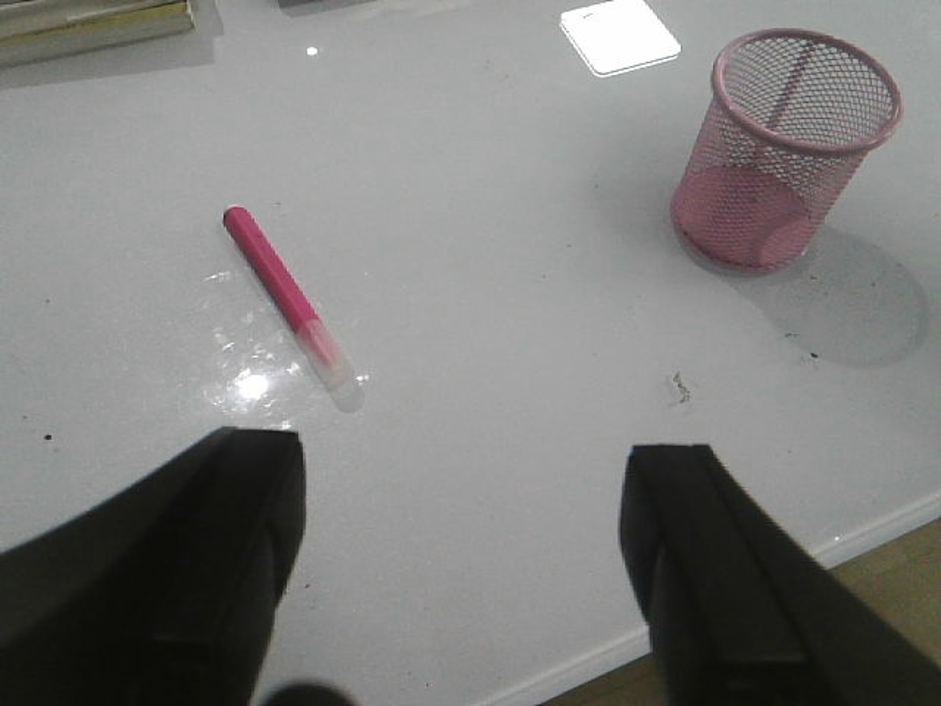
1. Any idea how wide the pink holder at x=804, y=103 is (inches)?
About 3.1 in, judging by the image.
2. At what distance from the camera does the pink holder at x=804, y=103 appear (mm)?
I'd estimate 389 mm.
